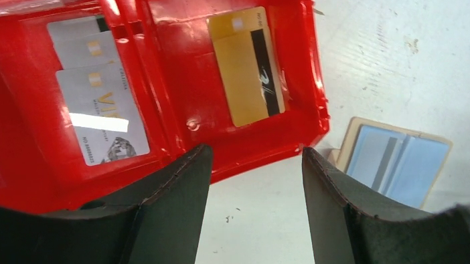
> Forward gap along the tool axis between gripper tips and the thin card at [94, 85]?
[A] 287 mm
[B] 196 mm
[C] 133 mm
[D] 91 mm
[D] 91 mm
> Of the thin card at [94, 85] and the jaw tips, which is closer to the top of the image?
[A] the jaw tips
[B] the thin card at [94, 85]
[B] the thin card at [94, 85]
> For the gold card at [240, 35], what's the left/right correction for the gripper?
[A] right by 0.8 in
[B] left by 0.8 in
[B] left by 0.8 in
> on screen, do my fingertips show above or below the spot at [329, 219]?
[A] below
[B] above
[B] above
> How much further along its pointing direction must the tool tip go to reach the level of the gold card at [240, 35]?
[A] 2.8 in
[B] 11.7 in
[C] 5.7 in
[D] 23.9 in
[C] 5.7 in
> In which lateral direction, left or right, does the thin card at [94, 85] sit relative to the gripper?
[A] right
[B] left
[B] left
